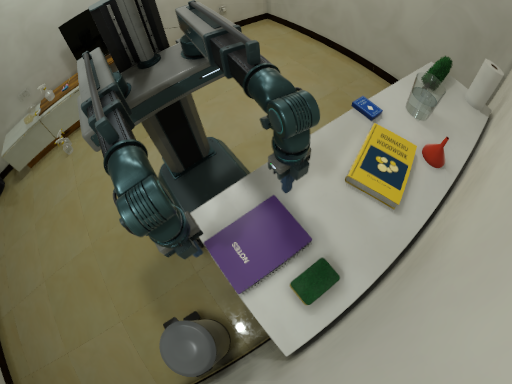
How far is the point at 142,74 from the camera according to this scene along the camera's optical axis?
65.8 centimetres

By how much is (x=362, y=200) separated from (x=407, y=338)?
447 millimetres

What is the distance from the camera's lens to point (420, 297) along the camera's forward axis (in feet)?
0.768

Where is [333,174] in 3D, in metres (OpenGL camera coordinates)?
(0.210, 0.047, -0.628)

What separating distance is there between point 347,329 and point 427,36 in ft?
7.263

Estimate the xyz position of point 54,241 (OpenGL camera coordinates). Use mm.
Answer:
(-1637, -402, -1444)

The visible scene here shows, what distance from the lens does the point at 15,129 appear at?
162.6cm

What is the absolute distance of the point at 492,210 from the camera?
0.699ft

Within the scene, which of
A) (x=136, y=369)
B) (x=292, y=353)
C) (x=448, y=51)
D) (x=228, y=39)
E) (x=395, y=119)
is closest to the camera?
(x=228, y=39)

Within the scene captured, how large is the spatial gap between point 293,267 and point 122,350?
1319 millimetres

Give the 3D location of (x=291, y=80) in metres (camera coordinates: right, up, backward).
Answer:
(0.329, 1.034, -2.053)

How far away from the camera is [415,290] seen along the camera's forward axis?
0.268m

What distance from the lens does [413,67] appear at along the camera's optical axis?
1.661m

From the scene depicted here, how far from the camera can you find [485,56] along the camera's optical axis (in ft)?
3.255

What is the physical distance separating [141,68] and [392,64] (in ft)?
7.291

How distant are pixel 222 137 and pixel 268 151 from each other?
1.227ft

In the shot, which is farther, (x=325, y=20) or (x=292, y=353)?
(x=325, y=20)

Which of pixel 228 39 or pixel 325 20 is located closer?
pixel 228 39

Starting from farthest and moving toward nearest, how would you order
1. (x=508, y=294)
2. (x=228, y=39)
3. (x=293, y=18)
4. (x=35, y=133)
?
1. (x=293, y=18)
2. (x=35, y=133)
3. (x=228, y=39)
4. (x=508, y=294)

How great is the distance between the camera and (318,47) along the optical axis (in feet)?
7.721

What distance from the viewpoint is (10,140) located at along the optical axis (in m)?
1.548

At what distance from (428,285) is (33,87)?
318.1 cm

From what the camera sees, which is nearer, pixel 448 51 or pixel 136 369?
pixel 136 369
